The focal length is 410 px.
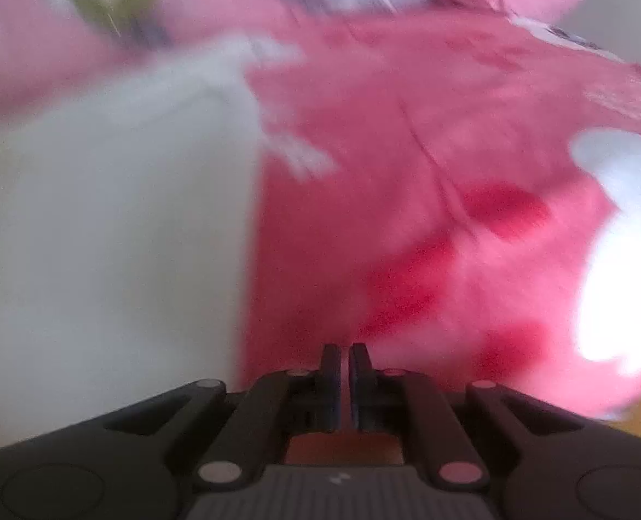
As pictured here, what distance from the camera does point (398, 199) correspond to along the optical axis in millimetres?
208

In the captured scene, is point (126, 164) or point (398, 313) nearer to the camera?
point (398, 313)

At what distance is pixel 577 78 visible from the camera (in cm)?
38.2

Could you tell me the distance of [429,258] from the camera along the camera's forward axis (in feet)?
0.601

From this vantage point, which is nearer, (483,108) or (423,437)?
(423,437)

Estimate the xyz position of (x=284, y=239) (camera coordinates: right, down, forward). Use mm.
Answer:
(-18, -10, 202)

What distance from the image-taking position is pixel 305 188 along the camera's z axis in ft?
0.732

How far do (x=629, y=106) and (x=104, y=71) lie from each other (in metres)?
0.797

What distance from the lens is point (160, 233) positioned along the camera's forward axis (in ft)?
0.719

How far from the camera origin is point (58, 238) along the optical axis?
0.231 metres

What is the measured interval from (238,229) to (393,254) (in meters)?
0.081

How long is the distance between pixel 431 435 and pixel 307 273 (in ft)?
0.412

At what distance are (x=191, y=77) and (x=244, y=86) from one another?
10.1 centimetres

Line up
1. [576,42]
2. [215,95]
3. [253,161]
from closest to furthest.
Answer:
[253,161] < [215,95] < [576,42]

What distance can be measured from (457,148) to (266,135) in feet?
0.415

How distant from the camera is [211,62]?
0.446 m

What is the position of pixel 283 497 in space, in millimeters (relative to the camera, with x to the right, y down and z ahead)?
(-6, 34, 52)

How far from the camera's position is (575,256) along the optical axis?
0.189 m

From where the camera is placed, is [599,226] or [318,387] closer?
[318,387]

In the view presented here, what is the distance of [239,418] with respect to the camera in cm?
7.5

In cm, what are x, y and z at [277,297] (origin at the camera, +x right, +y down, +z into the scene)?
(-1.9, 1.7, 18.4)

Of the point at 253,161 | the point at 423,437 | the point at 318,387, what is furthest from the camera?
the point at 253,161

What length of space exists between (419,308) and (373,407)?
9.0cm
